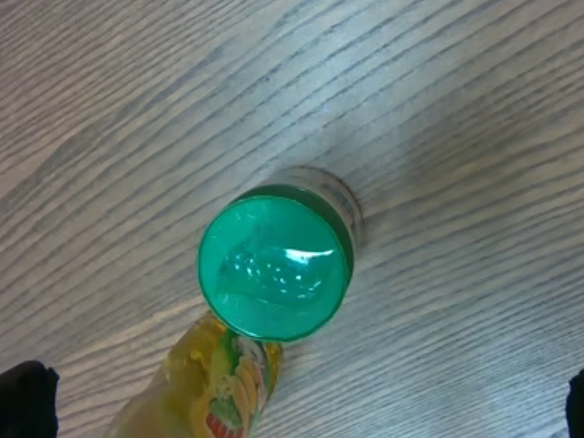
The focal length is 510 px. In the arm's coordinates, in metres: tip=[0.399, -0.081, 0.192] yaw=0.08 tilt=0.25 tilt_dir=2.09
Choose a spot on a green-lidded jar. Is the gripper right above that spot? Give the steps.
Green-lidded jar: at (282, 238)
Going straight down, the gripper lands at: (363, 195)
Error right in the image ~ -0.030 m
Error up in the image ~ -0.003 m
Image right, in the arm's axes = (cos(yaw), sin(yaw)) = (cos(0.08), sin(0.08)) = (0.997, 0.080)
Image up, in the arm's axes = (-sin(yaw), cos(yaw)) = (-0.080, 0.997)
Move = error right * image right + error up * image up = -0.030 * (0.997, 0.080) + (-0.003) * (-0.080, 0.997) = (-0.030, -0.005) m
Target = tip + move = (0.399, -0.081) + (-0.030, -0.005) = (0.369, -0.086) m
Length of the move = sqrt((-0.030)**2 + (-0.005)**2) = 0.030 m
Lined up (within 0.02 m)? 0.030 >= 0.02, so no
